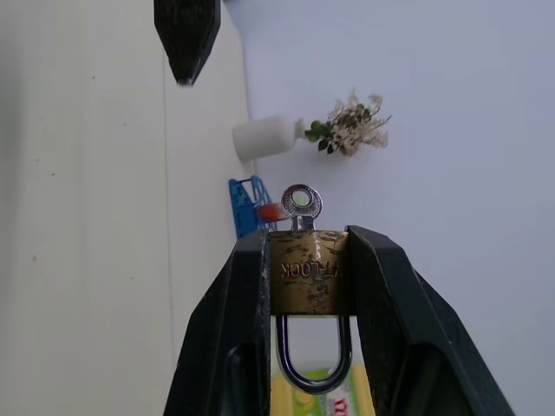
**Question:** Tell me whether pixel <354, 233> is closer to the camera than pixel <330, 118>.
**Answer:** Yes

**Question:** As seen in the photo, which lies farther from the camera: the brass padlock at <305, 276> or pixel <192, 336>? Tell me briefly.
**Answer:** It's the brass padlock at <305, 276>.

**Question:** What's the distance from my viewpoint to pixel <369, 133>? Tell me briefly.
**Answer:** It's about 63.3 centimetres away.

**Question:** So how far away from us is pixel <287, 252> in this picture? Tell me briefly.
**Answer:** 9.6 centimetres from the camera.

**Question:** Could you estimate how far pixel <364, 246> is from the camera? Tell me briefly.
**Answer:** It's roughly 8.6 centimetres from the lens.

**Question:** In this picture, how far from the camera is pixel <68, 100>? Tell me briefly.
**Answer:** The depth is 25.8 centimetres.

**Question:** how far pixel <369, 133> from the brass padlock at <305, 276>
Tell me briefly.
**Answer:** I get 58.7 centimetres.

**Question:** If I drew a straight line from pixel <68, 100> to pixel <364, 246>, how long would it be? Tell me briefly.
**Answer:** Straight line: 26.5 centimetres.

